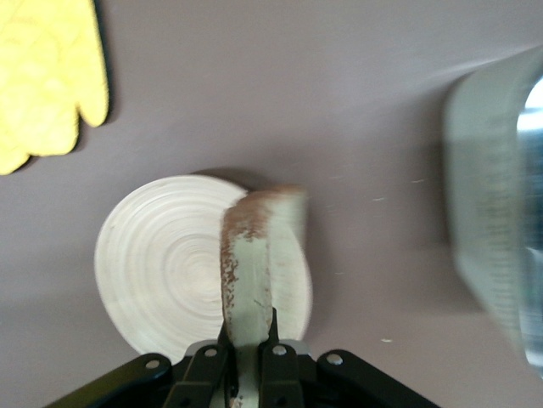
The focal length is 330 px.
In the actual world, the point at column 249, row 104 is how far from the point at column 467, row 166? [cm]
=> 25.2 cm
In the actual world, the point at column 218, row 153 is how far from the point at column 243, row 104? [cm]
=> 7.0 cm
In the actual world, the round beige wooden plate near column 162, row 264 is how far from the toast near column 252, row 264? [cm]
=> 38.0 cm
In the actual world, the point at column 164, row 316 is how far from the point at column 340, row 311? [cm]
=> 25.9 cm
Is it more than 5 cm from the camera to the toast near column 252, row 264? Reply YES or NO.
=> YES
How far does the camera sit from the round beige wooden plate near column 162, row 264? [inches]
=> 18.6 in
